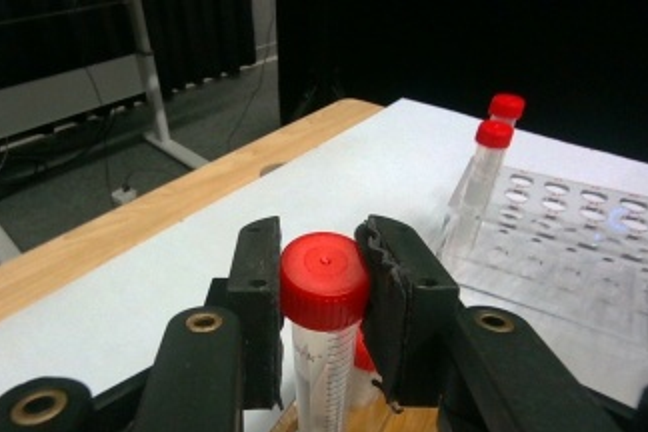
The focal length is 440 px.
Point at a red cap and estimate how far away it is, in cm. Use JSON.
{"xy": [325, 285], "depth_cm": 8.5}
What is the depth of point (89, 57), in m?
1.89
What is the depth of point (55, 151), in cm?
189.2
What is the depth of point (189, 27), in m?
2.21
